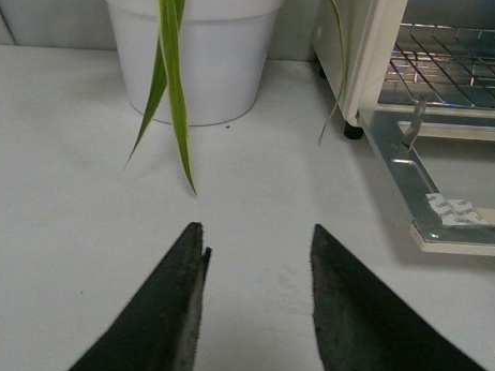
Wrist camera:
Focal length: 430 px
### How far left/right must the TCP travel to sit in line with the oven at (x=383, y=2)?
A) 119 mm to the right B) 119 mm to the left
A)

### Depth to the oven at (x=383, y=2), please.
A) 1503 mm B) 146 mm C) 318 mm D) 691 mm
C)

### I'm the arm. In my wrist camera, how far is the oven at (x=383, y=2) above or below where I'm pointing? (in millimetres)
9 mm up

